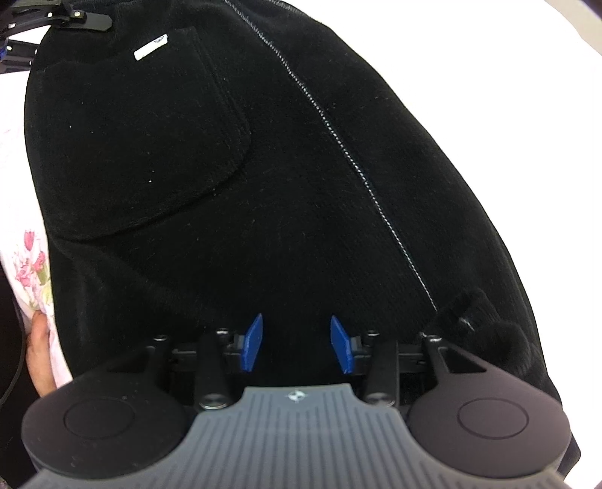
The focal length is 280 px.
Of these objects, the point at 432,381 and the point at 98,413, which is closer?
the point at 98,413

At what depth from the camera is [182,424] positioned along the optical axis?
49 mm

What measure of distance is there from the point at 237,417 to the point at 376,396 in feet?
0.11

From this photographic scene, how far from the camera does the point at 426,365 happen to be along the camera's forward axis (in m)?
0.08

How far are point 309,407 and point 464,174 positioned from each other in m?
0.18

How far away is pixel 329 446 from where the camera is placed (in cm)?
4.5

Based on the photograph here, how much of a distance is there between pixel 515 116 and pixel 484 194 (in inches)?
4.40

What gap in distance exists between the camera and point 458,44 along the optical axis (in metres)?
0.19

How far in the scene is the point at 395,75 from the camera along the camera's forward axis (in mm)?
179

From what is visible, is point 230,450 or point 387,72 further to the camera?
point 387,72

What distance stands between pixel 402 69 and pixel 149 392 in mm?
253

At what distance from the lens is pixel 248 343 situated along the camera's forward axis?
95 millimetres

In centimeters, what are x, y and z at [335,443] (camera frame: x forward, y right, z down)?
(4.6, 0.7, 3.8)

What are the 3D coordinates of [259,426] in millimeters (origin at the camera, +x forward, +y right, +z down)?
(51, -8, 37)

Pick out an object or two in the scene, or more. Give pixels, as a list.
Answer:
- patch pocket (143, 150)
- small white label (151, 47)
- black pants (263, 188)

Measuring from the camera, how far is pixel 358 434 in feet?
0.15

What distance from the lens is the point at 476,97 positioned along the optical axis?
18.1cm

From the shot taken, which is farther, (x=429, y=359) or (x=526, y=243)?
(x=526, y=243)
